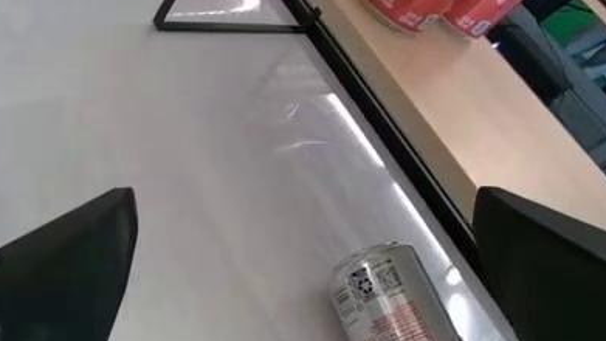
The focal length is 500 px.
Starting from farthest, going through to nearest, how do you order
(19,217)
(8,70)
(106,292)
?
(8,70) > (19,217) > (106,292)

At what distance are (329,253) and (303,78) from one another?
0.198m

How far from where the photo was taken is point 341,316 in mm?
342

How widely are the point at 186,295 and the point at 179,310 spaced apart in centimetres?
1.1

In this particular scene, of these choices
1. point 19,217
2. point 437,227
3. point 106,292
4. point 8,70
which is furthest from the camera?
point 437,227

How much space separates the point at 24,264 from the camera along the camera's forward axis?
0.067 meters

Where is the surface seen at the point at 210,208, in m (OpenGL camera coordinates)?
(-0.064, -0.026, -0.345)

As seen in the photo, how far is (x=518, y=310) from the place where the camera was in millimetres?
100

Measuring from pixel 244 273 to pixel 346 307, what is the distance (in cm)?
7.0

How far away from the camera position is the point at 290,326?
0.332 m

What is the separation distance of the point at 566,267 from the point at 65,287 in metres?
0.078

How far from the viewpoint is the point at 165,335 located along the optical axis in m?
0.277

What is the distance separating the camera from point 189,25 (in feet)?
1.438

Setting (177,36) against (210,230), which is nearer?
(210,230)

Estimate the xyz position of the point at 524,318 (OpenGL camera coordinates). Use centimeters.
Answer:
(4.0, -2.7, -9.8)

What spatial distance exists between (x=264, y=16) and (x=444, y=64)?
0.247 metres

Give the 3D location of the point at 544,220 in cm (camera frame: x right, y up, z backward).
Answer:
(4.2, -0.9, -9.2)

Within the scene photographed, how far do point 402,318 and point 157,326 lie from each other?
0.146 metres

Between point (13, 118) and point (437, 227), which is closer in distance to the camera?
point (13, 118)

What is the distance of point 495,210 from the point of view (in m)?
0.105

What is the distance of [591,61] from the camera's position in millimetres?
3088

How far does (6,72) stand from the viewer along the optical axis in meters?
0.304

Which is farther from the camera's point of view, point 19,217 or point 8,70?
point 8,70
